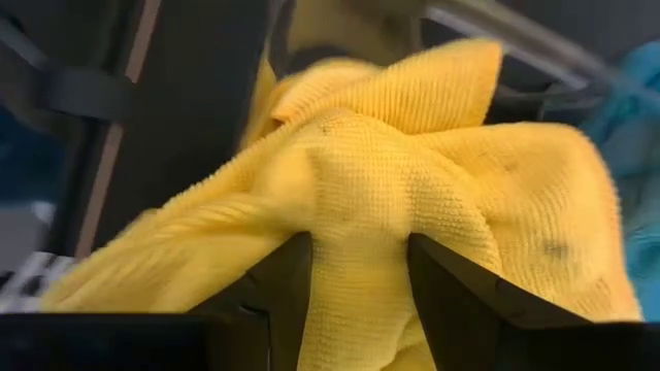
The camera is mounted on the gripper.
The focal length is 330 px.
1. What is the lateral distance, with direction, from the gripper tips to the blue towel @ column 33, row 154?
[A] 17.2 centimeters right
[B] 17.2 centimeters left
B
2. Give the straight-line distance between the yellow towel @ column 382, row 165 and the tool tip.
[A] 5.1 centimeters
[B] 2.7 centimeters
B
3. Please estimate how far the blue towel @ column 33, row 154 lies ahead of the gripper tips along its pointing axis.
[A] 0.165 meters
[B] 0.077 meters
B
